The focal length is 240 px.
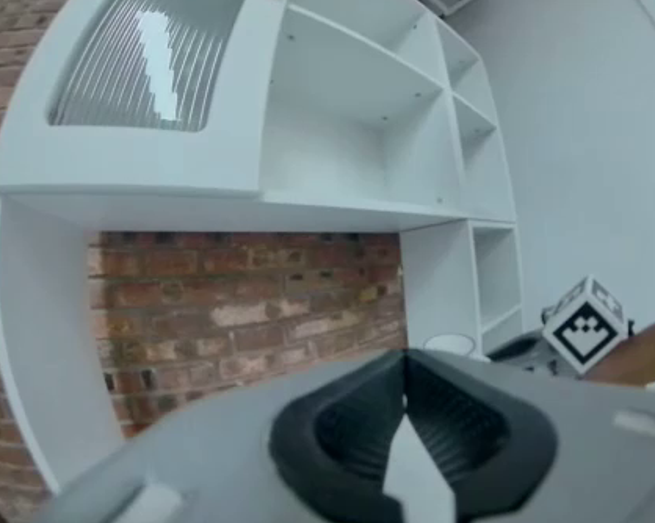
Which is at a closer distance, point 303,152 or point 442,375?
point 442,375

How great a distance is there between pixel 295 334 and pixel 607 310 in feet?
2.01

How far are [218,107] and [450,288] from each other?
1.823 ft

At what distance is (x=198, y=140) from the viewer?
220 millimetres

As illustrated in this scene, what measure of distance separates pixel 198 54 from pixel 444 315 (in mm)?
668

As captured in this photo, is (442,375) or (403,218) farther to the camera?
(403,218)

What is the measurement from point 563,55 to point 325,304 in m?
1.44

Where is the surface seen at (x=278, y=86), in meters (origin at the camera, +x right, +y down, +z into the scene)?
(-0.134, -0.392, 0.471)

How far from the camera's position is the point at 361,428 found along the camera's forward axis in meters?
0.08

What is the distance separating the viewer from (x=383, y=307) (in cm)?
74.2

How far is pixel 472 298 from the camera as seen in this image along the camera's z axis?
46.0cm

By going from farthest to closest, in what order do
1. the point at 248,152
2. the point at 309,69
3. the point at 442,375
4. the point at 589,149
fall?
the point at 589,149, the point at 309,69, the point at 248,152, the point at 442,375

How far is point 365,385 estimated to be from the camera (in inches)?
3.32

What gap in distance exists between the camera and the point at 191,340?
1.687ft

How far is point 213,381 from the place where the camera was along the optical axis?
0.53 meters

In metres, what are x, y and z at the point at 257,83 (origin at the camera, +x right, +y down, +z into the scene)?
(-0.093, -0.203, 0.239)

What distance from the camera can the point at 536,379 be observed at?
5.9 centimetres

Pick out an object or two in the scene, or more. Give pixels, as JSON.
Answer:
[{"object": "cup", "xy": [450, 343]}]
